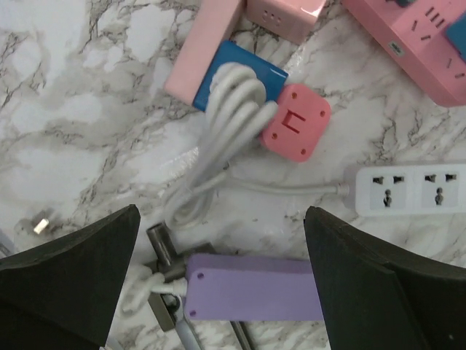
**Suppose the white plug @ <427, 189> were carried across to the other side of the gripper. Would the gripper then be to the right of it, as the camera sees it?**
yes

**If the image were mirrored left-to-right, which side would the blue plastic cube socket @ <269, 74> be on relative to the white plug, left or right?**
right

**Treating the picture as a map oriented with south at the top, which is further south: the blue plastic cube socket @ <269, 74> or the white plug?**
the blue plastic cube socket

